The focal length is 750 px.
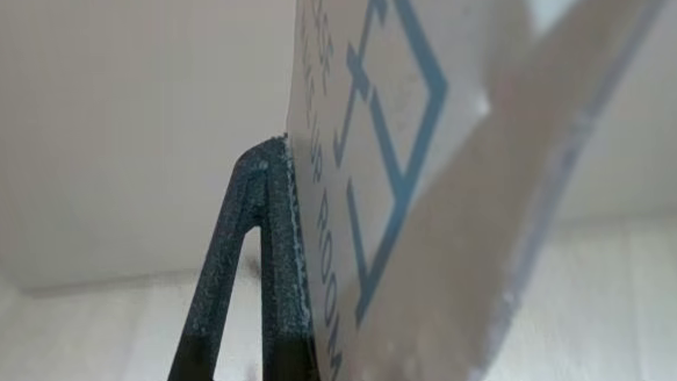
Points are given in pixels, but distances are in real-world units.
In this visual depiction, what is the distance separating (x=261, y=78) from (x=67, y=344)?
44.3 centimetres

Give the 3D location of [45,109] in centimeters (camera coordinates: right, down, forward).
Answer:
(-26.3, -7.3, 64.0)

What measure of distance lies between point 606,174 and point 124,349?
0.572 meters

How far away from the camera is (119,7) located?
0.564 metres

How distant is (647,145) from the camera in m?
0.814

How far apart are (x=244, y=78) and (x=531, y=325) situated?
1.407 ft

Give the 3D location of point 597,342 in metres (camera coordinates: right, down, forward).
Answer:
(0.269, 0.162, 0.846)

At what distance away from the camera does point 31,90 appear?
2.030 ft

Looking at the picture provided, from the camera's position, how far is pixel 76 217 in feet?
2.556

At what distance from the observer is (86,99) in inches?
25.08

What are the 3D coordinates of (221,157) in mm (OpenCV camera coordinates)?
(-118, -33, 730)

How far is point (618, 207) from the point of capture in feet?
2.967

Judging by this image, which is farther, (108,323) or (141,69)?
(108,323)

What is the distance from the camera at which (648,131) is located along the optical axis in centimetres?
79.6

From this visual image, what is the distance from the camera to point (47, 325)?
88.5cm

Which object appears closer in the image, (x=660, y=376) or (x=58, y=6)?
(x=58, y=6)

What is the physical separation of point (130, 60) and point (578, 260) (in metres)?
0.559

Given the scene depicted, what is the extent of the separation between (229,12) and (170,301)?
0.430 meters

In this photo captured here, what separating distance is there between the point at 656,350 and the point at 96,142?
61.8cm

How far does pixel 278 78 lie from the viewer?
652mm
